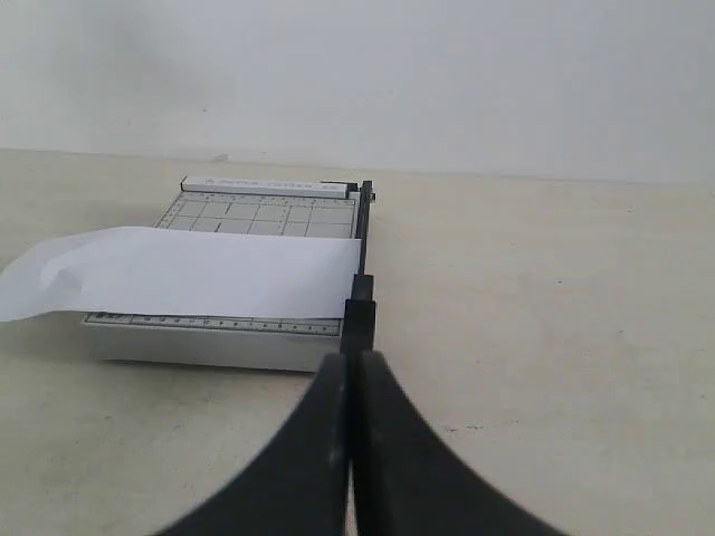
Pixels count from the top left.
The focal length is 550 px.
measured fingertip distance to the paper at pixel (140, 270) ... 339 millimeters.
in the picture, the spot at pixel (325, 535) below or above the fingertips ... Below.
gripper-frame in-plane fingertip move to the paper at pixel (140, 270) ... Left by 159 millimeters, down by 92 millimeters.
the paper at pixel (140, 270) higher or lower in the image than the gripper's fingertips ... Higher.
